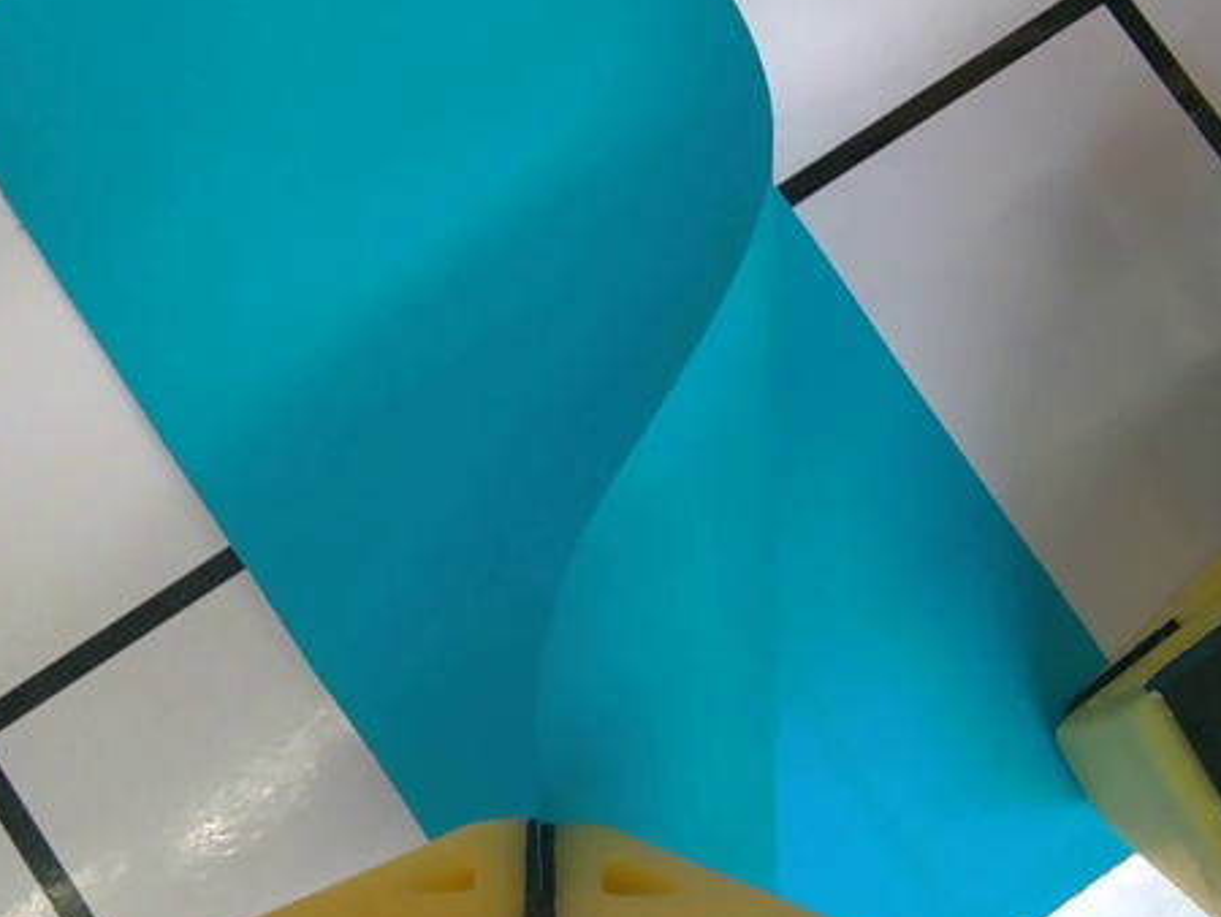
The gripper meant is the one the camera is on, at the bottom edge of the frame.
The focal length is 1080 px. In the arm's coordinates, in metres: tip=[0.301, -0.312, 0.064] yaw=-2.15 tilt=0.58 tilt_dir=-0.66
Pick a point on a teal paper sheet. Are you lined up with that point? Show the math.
Teal paper sheet: at (378, 137)
Going straight down, the gripper lands at: (520, 779)
Offset right in the image: about -0.021 m
Offset up in the image: about 0.092 m
Image right, in the arm's axes = (cos(yaw), sin(yaw)) = (cos(-2.15), sin(-2.15)) = (-0.547, -0.837)
Image up, in the arm's axes = (-sin(yaw), cos(yaw)) = (0.837, -0.547)
Move = offset right * image right + offset up * image up = -0.021 * (-0.547, -0.837) + 0.092 * (0.837, -0.547) = (0.088, -0.033) m
Target = tip + move = (0.301, -0.312) + (0.088, -0.033) = (0.389, -0.345) m
Distance to move = sqrt(0.088^2 + (-0.033)^2) = 0.094 m
Lined up (within 0.02 m)? 0.094 >= 0.02, so no
